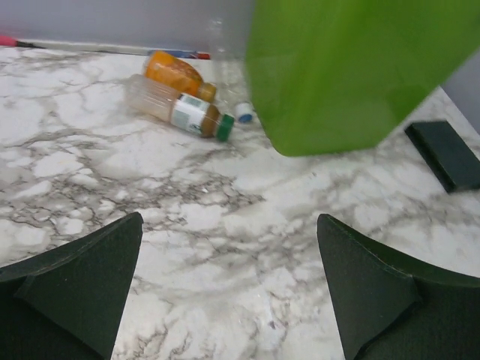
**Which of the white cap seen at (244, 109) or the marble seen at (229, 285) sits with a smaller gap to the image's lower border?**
the marble

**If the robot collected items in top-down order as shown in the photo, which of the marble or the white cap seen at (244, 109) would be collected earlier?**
the white cap

